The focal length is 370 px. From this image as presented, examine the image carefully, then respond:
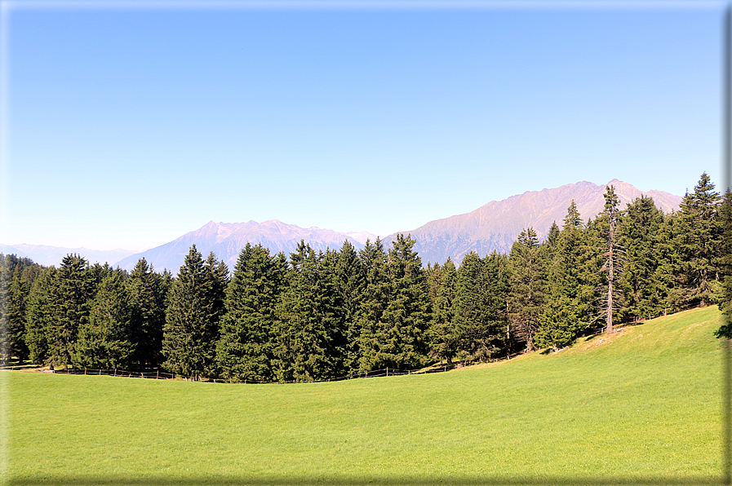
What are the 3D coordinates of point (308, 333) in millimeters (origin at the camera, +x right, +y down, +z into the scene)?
(-7855, 12225, 50375)

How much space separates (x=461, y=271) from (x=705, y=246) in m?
34.1

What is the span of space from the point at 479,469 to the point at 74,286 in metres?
67.5

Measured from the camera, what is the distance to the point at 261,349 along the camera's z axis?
5141 centimetres

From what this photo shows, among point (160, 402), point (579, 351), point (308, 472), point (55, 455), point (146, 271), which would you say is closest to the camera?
point (308, 472)

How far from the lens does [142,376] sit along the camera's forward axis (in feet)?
189

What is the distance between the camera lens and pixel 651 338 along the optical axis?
139ft

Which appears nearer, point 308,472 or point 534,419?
point 308,472

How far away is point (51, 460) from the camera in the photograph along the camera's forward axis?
22000 mm

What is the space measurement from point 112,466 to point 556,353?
168ft

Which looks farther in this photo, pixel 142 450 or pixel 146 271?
pixel 146 271

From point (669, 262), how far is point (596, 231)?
39.1ft

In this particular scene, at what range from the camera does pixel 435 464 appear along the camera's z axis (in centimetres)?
1842

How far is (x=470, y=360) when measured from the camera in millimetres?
61188

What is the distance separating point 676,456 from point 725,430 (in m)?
3.54

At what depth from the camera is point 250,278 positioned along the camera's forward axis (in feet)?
175

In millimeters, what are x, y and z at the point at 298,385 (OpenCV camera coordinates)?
(-8265, 17377, 45344)

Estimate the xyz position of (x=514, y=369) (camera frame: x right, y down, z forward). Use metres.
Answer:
(18.21, 15.56, 45.56)

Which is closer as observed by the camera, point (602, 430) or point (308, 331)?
point (602, 430)

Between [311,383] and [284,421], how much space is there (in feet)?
57.8

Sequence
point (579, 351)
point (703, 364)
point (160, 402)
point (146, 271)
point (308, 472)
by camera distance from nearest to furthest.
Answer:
point (308, 472)
point (703, 364)
point (160, 402)
point (579, 351)
point (146, 271)

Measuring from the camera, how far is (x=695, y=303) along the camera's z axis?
55344mm

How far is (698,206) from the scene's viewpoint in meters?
52.7
